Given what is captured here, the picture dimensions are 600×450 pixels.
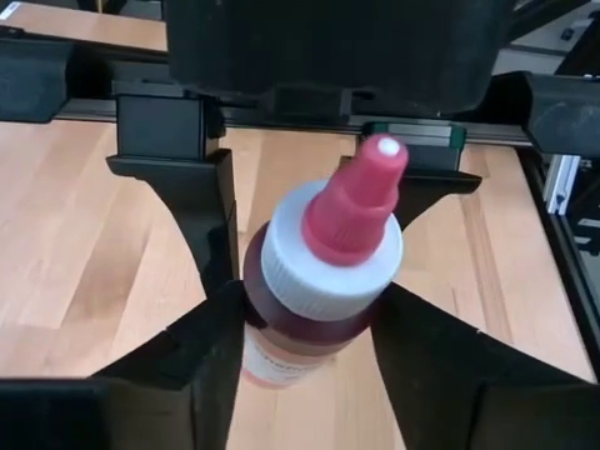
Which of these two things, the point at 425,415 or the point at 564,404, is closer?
the point at 564,404

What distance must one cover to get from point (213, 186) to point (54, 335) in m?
0.289

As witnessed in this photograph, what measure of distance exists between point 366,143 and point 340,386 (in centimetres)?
30.2

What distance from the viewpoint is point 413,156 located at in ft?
0.410

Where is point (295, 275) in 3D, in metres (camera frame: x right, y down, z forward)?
(-0.001, 0.010, 0.081)

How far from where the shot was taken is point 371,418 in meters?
0.322

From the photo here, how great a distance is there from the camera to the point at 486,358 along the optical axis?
66 mm

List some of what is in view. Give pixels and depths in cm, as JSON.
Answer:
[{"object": "small red food coloring bottle", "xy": [311, 306], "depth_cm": 8.6}, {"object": "white cap", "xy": [319, 273], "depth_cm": 8.1}]

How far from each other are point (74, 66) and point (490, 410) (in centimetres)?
11.5

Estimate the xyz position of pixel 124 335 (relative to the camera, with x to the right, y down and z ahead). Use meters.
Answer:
(-0.148, 0.093, 0.329)

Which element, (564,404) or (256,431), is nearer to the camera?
(564,404)

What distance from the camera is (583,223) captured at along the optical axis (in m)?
0.639

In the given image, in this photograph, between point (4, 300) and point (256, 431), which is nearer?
point (256, 431)

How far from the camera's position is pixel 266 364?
11.4cm

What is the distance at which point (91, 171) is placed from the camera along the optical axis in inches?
16.78

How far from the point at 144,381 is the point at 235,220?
92 mm

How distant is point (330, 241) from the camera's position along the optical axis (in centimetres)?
7.9

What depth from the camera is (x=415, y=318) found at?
0.082m
